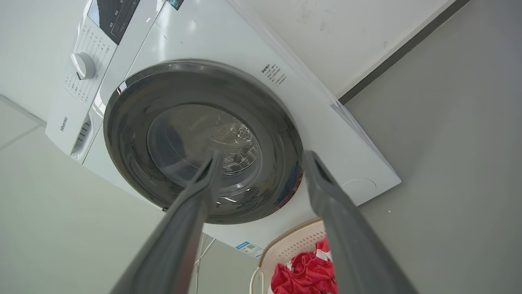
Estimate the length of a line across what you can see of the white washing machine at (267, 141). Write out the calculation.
Actual size ≈ 82.7 cm
Endpoints: (76, 40), (373, 197)
Size in pixels = √((373 - 76)² + (197 - 40)²) = 336 px
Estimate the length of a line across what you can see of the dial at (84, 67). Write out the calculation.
Actual size ≈ 5.2 cm
Endpoints: (79, 53), (88, 78)
Size in pixels = √((88 - 79)² + (78 - 53)²) = 27 px
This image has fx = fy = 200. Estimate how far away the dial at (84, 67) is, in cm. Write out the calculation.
Distance = focal length × actual size / size in pixels = 200 × 5.2 / 27 = 38.5 cm
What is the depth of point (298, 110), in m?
0.445
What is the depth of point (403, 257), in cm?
47.5
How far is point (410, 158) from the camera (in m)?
0.612
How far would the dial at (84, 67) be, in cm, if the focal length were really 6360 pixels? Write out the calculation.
Distance = focal length × actual size / size in pixels = 6360 × 5.2 / 27 = 1224.9 cm
